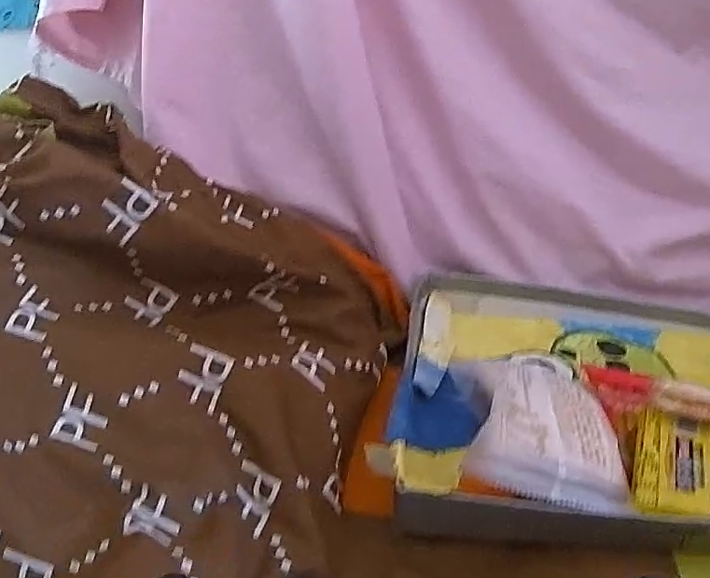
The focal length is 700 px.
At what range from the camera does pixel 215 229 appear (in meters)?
0.402

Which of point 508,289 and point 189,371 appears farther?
point 508,289

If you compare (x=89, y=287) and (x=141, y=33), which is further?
(x=141, y=33)

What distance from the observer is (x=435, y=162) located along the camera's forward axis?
22.42 inches

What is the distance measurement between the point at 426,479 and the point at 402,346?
0.545 feet

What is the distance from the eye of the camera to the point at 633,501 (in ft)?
1.174

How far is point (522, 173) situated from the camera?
1.824 ft

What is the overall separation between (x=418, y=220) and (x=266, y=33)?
0.671 ft

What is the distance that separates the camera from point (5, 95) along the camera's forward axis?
47.3 centimetres

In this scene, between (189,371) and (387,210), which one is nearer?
(189,371)

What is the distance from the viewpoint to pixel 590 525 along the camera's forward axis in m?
0.348

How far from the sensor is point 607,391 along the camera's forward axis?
1.513 feet

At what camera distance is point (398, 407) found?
0.407 metres

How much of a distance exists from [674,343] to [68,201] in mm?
476

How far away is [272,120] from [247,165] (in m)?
0.043

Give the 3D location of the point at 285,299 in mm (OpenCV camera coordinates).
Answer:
(-43, 6, 439)

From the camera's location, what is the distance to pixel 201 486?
0.337 metres

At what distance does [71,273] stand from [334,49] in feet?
0.903

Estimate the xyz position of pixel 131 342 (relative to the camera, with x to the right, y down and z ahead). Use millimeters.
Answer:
(-126, 27, 380)

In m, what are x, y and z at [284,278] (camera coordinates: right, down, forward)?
(-0.043, -0.007, 0.424)

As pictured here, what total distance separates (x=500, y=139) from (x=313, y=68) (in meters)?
0.161
